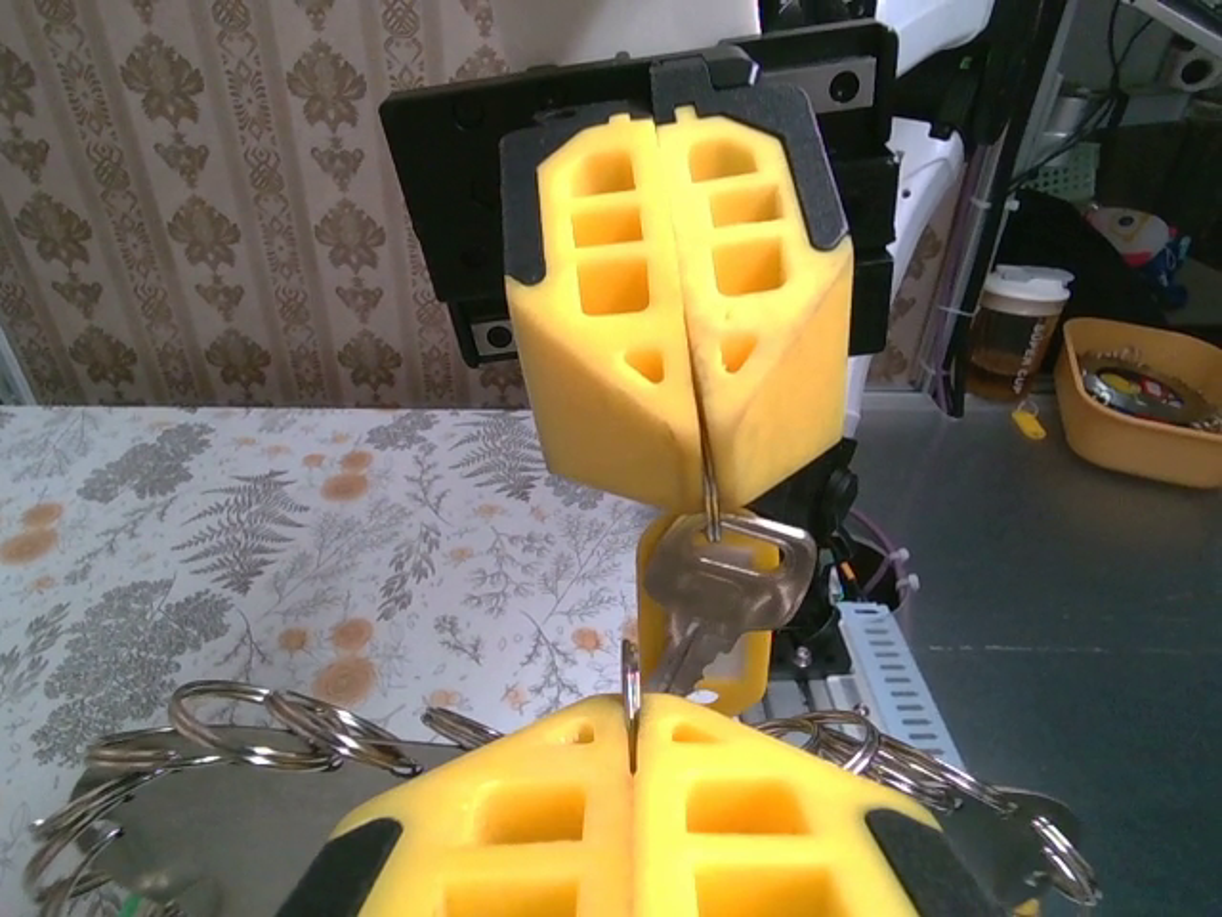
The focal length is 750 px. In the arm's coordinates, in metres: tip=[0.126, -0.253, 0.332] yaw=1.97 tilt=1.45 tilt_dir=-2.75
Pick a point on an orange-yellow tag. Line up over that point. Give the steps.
Orange-yellow tag: pixel (736, 660)
Spot straight below the gripper: below the picture
Offset right in the picture ~ 0.017 m
Offset up in the picture ~ 0.021 m
Picture right, in the arm's axes = (cos(yaw), sin(yaw)) = (cos(1.97), sin(1.97)) = (-0.389, 0.921)
Picture up, in the arm's axes = (-sin(yaw), cos(yaw)) = (-0.921, -0.389)
Move = offset right * picture right + offset up * picture up = 0.017 * (-0.389, 0.921) + 0.021 * (-0.921, -0.389) = (-0.026, 0.007) m
New position = tip + move = (0.126, -0.253) + (-0.026, 0.007) = (0.100, -0.246) m
Length of the move = sqrt((-0.026)**2 + 0.007**2) = 0.027 m
Already lined up (within 0.02 m)? 0.027 >= 0.02, so no
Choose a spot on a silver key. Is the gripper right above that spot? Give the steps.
Silver key: pixel (722, 574)
Spot straight below the gripper: below the picture
Offset right in the picture ~ 0.014 m
Offset up in the picture ~ 0.019 m
Picture right, in the arm's axes = (cos(yaw), sin(yaw)) = (cos(1.97), sin(1.97)) = (-0.389, 0.921)
Picture up, in the arm's axes = (-sin(yaw), cos(yaw)) = (-0.921, -0.389)
Move = offset right * picture right + offset up * picture up = 0.014 * (-0.389, 0.921) + 0.019 * (-0.921, -0.389) = (-0.023, 0.006) m
New position = tip + move = (0.126, -0.253) + (-0.023, 0.006) = (0.103, -0.247) m
Length of the move = sqrt((-0.023)**2 + 0.006**2) = 0.024 m
Lined up (within 0.02 m)? 0.024 >= 0.02, so no
